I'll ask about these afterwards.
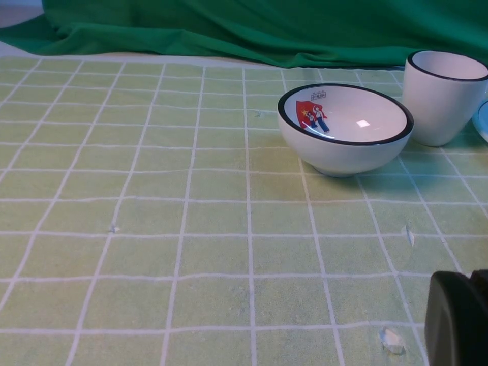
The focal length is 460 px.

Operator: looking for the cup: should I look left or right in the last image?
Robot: right
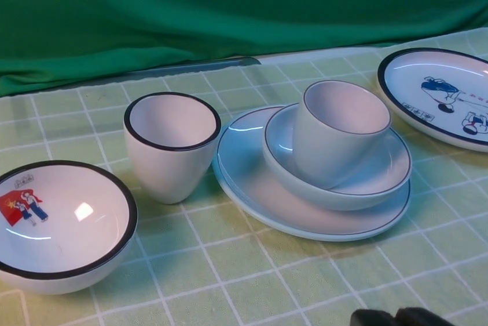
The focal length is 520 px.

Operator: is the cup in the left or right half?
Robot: left
